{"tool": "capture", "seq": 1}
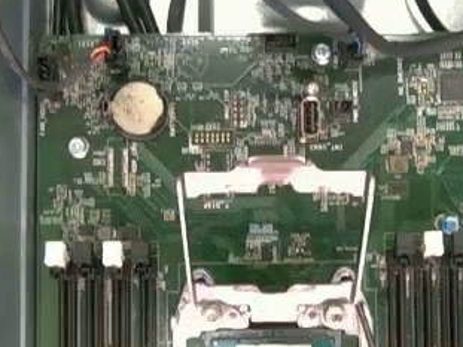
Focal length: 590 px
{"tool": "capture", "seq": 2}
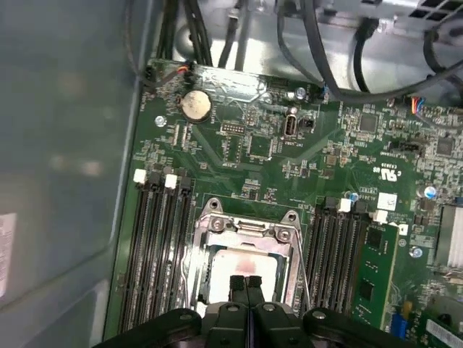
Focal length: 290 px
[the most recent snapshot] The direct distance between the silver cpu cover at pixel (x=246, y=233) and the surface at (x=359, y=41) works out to 16.4 centimeters.
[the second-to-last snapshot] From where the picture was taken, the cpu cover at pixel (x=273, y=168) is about 22.6 centimeters away.
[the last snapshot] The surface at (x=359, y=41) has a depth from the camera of 21.2 centimeters.
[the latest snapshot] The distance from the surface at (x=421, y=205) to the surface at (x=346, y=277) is 7.5 centimeters.
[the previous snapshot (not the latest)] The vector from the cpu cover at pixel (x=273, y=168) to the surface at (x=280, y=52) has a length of 4.6 centimeters.
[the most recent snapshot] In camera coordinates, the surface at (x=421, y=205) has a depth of 20.3 centimeters.
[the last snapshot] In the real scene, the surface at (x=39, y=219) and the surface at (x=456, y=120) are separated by 26.4 centimeters, point to point.
